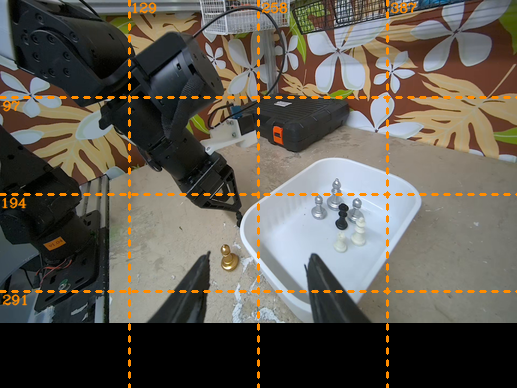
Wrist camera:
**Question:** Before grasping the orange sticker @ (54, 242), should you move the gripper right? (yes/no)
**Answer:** No

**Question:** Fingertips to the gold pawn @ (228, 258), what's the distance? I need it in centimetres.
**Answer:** Approx. 19.8 cm

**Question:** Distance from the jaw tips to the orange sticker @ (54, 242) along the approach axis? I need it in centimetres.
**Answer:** Approx. 14.6 cm

